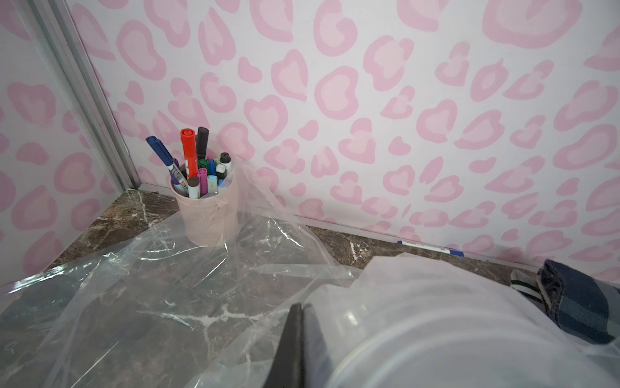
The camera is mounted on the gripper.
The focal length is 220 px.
Query: In terms of distance to the camera, which is greater: the surface at (x=194, y=40) or the surface at (x=287, y=271)?
Result: surface at (x=287, y=271)
Query: What's the range from the camera to the surface at (x=53, y=287)? I need it in centimeters. Digits only.
Result: 31.1
Query: How far back from the lens is the marker cup near (x=208, y=215)? I need it in centimeters. Digits only.
Result: 33.7
Query: How far into the scene is the surface at (x=316, y=32), counting from the camera? I need it in centimeters. Digits only.
Result: 28.6
Query: Please report the distance between the lens and the surface at (x=72, y=246). I need it in centimeters. Digits only.
Result: 35.3
Query: What distance separates the surface at (x=331, y=54) from the camera? I need it in centimeters. Digits only.
Result: 29.9
